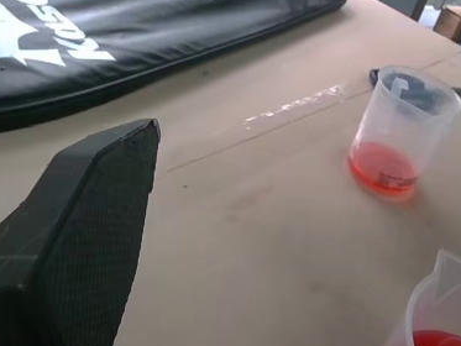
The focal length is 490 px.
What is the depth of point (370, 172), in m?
0.407
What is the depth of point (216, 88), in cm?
46.0
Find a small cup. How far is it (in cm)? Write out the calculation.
Location: (399, 134)
Edges: (380, 194), (425, 74)
Span in the image = sqrt((425 - 380)**2 + (194 - 74)**2) = 128 px
Real span ~ 10.7 cm
Depth = focal length * real span / span in the image = 490 * 10.7 / 128 = 41.0 cm
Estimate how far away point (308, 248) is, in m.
0.331
